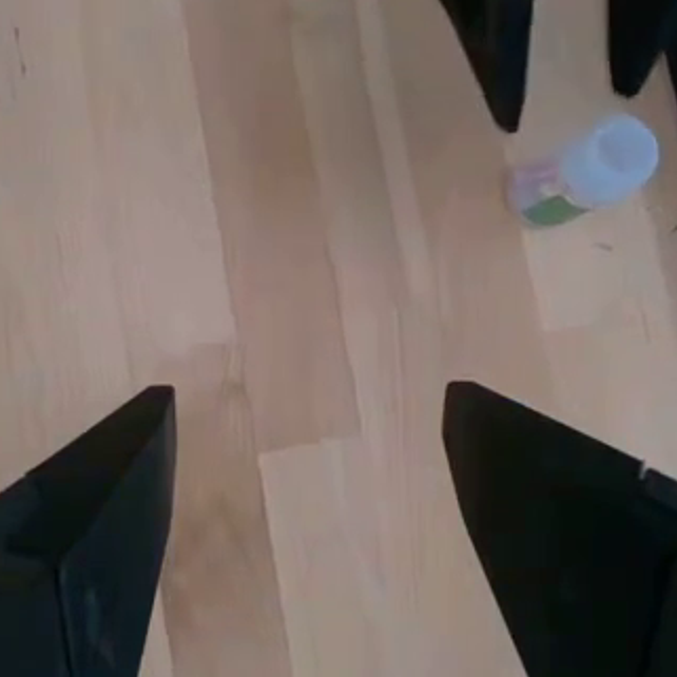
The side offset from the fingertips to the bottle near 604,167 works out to 5.0 inches to the right.
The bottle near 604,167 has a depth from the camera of 10.6 inches.
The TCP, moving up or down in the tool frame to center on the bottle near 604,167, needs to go 0.5 inches up.
